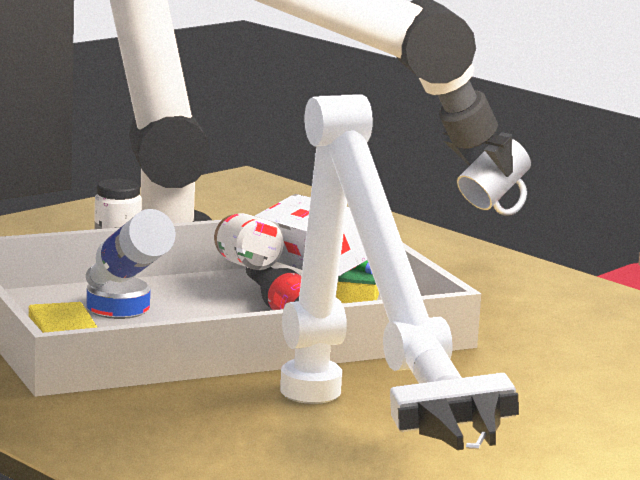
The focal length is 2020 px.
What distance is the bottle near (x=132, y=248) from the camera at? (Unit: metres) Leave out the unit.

2.49

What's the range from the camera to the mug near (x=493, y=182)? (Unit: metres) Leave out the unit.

3.08

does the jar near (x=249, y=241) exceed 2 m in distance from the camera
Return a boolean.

True

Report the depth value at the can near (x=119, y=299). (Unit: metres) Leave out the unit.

2.67

